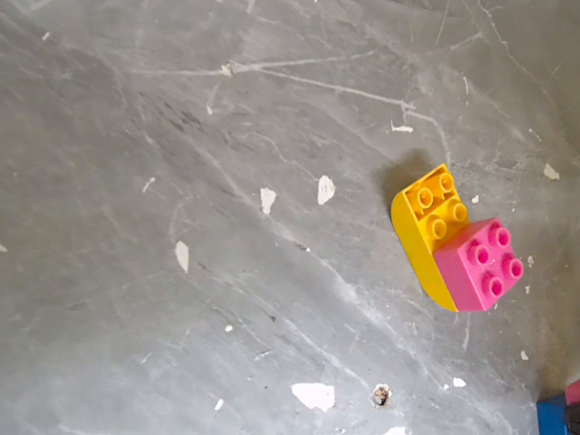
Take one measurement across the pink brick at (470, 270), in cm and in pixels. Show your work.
Actual span: about 3.6 cm
Endpoints: (445, 282), (512, 251)
Apparent span = sqrt((512 - 445)^2 + (282 - 251)^2) = 74 px
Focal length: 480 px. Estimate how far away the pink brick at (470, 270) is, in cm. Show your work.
Distance = focal length * actual span / apparent span = 480 * 3.6 / 74 = 23.4 cm
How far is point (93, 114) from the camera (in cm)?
17.9
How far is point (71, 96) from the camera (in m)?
0.176
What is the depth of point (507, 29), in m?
0.301
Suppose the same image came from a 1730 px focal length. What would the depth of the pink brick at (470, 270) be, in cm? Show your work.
Distance = focal length * actual span / apparent span = 1730 * 3.6 / 74 = 84.2 cm
